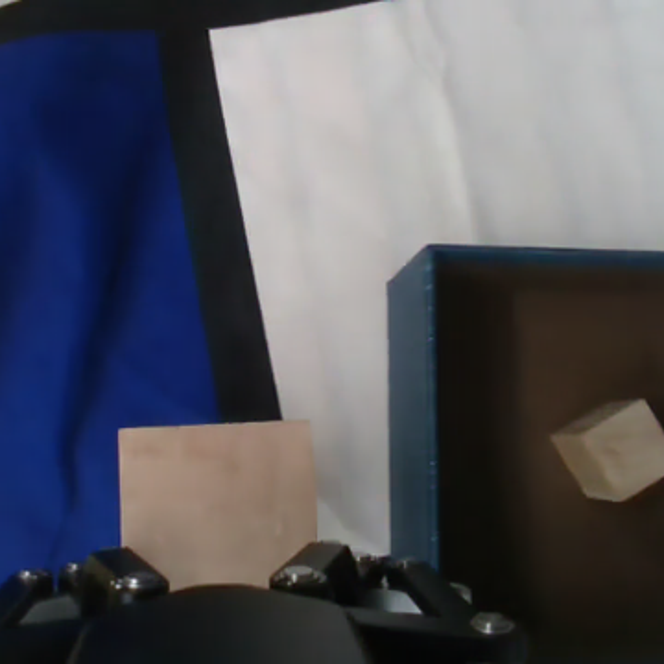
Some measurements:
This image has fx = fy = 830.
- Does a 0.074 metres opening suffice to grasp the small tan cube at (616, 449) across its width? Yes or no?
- yes
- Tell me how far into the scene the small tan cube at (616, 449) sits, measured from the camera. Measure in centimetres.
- It's about 33.0 centimetres away.
